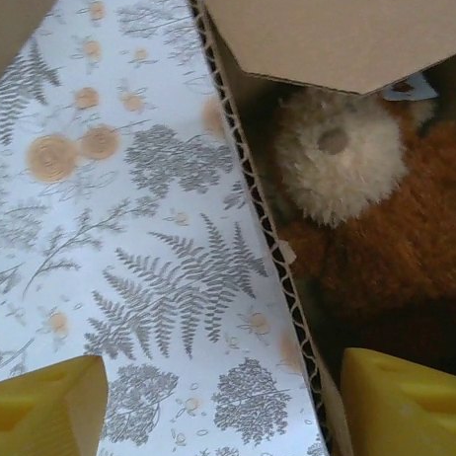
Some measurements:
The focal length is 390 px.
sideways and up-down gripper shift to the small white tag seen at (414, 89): Right 11.9 cm, up 4.8 cm.
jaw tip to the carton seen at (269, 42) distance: 12.0 cm.
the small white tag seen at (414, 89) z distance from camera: 22.9 cm.
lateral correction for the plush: Right.
